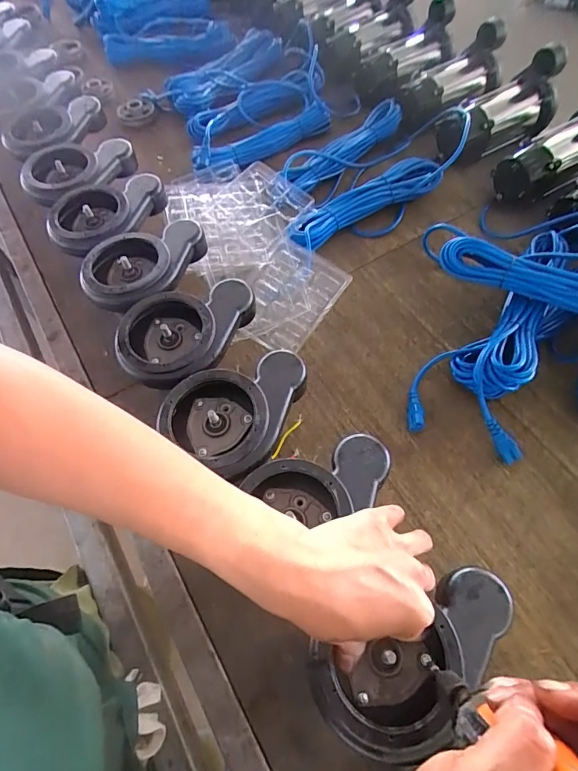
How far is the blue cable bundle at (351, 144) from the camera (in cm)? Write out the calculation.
Edges: (285, 178), (401, 111)
Physical size ≈ 28.4 cm
Apparent size = √((401 − 285)² + (178 − 111)²) = 134 px
Focal length ≈ 430 px
Distance = focal length × physical size ÷ apparent size = 430 × 28.4 ÷ 134 = 91.1 cm
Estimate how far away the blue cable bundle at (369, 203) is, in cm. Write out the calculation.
Edges: (292, 240), (438, 166)
Physical size ≈ 31.4 cm
Apparent size = √((438 − 292)² + (240 − 166)²) = 164 px
Distance = focal length × physical size ÷ apparent size = 430 × 31.4 ÷ 164 = 82.3 cm
